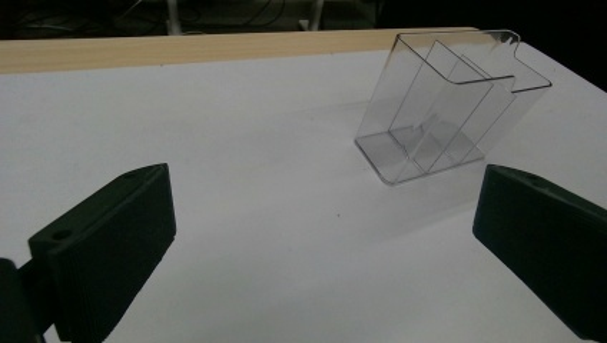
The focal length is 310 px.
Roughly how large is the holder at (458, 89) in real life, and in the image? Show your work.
Physical size ≈ 16.0 cm
Edge pixels: (373, 166), (503, 30)
Size in pixels = √((503 − 373)² + (166 − 30)²) = 188 px
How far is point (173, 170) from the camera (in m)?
0.233
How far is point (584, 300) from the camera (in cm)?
6.4
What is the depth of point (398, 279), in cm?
20.6
